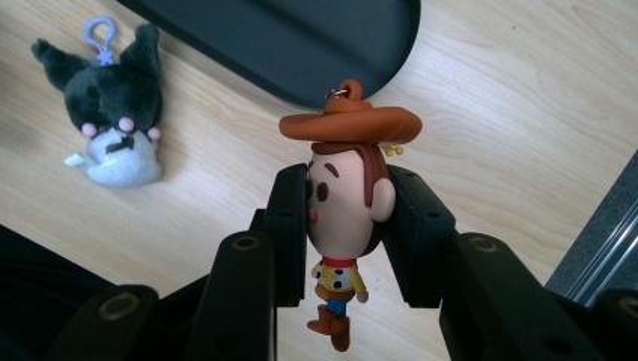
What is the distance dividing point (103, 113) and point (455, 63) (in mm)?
292

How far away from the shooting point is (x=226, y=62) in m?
0.28

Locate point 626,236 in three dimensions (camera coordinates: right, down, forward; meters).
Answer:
(0.898, 0.161, 0.943)

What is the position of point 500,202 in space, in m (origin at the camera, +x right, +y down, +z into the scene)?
(0.169, 0.019, 0.300)

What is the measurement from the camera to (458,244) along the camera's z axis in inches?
2.84

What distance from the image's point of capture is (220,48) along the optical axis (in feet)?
0.93

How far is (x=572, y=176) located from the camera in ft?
0.97

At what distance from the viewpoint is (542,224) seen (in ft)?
0.99

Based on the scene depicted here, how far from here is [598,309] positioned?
0.06m

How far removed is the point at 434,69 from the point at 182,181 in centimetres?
24.8

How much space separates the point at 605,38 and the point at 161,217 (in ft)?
1.41

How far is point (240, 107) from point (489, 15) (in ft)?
0.76

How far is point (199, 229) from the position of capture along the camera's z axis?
306mm

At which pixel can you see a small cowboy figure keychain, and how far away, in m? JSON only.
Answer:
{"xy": [345, 202], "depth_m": 0.092}

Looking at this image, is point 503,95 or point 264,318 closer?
point 264,318

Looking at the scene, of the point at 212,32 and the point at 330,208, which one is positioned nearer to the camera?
the point at 330,208

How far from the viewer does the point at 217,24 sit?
0.923ft
